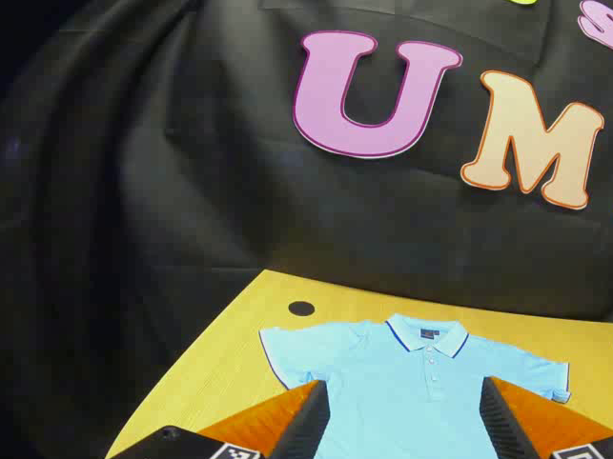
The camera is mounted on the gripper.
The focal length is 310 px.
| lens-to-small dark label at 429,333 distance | 48.5 centimeters |
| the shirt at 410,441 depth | 26.7 centimeters |
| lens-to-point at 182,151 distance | 65.6 centimeters |
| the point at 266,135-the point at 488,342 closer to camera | The point at 488,342 |
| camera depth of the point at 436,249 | 59.2 centimeters |
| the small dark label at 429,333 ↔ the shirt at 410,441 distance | 25.7 centimeters |
